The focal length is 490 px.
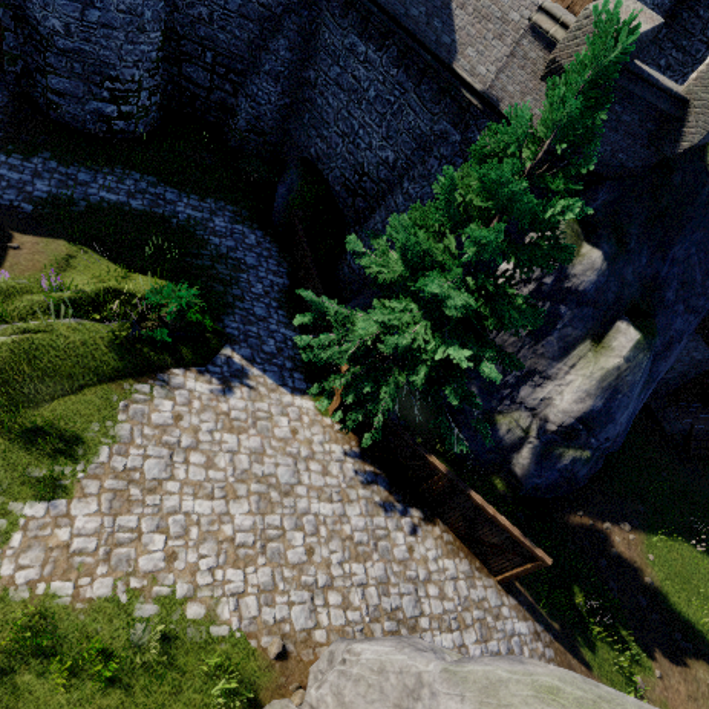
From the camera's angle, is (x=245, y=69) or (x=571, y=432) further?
(x=245, y=69)

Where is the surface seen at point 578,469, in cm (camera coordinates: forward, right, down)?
(1643, 732, 367)

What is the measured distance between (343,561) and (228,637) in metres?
2.89

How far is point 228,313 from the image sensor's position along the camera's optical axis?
1401 centimetres

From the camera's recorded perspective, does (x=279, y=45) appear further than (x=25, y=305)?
Yes

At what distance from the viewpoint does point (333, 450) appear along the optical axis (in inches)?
491

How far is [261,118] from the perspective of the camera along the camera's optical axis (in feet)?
63.3

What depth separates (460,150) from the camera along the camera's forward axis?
15112 mm

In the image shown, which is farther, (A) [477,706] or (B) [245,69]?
(B) [245,69]

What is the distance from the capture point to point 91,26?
591 inches

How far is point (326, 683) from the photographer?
8.24 metres

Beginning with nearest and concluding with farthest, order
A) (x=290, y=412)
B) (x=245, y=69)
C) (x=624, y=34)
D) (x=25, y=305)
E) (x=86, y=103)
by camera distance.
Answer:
1. (x=624, y=34)
2. (x=25, y=305)
3. (x=290, y=412)
4. (x=86, y=103)
5. (x=245, y=69)

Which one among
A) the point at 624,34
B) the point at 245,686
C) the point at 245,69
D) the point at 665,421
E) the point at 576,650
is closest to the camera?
the point at 624,34

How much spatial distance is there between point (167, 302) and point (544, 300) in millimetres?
10355

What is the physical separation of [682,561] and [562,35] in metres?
17.6

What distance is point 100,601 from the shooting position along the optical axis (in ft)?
26.9

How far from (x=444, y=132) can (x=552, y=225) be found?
24.1ft

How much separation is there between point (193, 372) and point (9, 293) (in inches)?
161

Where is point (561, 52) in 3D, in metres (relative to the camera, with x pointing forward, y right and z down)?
(11.17, 4.98, -7.30)

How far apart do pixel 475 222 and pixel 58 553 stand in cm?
962

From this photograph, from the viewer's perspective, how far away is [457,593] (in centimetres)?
1234

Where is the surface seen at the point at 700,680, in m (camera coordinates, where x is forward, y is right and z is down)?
(15.72, 10.44, 9.73)

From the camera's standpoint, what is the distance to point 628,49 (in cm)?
728
